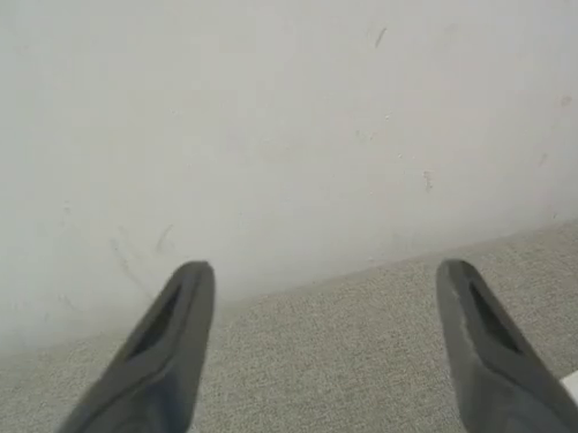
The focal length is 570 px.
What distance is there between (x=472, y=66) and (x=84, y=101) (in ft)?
0.965

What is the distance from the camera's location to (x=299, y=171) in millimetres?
468

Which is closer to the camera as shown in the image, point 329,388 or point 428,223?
point 329,388

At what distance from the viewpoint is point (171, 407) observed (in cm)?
8.2

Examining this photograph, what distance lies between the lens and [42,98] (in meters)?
0.418

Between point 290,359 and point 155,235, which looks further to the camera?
point 155,235

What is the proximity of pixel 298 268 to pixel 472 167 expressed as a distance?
7.10 inches

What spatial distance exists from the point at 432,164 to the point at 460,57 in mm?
94

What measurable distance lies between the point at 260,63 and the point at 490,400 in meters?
0.373

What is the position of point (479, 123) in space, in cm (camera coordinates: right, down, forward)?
(15.9, -7.7, 46.0)

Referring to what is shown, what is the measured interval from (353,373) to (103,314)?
315 millimetres

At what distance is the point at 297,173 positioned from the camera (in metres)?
0.469

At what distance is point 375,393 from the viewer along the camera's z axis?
0.866 ft

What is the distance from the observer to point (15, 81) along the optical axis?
0.411 m

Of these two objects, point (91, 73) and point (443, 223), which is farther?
point (443, 223)

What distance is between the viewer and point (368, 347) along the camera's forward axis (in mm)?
296

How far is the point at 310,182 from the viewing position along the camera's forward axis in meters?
0.475

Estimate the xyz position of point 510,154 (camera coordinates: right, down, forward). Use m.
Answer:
(0.193, -0.053, 0.478)

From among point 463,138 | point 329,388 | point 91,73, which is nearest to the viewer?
point 329,388

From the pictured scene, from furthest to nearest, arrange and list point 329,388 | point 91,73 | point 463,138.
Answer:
point 463,138
point 91,73
point 329,388

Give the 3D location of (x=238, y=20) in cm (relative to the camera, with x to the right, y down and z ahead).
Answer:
(-3.6, -13.9, 40.0)

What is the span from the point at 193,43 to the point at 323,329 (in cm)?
22.4

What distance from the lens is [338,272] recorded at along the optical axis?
1.723ft
